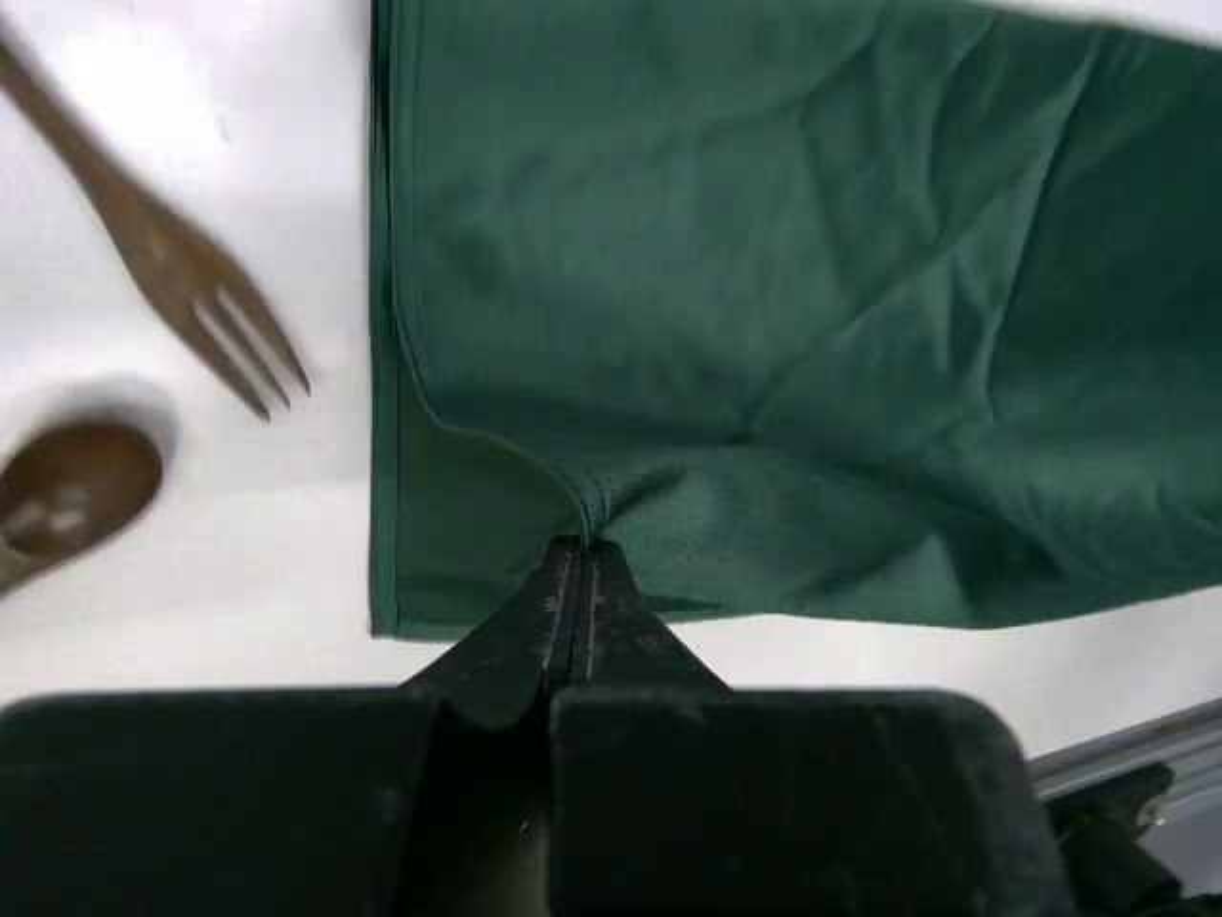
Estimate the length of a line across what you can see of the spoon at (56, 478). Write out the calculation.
Physical size ~ 3.0 cm
Edge pixels: (35, 437), (92, 548)
Size in the image = sqrt((92 - 35)**2 + (548 - 437)**2) = 125 px
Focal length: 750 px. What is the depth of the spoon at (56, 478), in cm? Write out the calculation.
Distance from the camera = focal length * physical size / size in the image = 750 * 3.0 / 125 = 18.0 cm
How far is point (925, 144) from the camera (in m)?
0.23
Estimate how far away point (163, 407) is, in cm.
19.9
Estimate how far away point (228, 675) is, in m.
0.24
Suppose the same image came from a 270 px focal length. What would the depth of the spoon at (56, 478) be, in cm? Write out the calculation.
Distance from the camera = focal length * physical size / size in the image = 270 * 3.0 / 125 = 6.5 cm
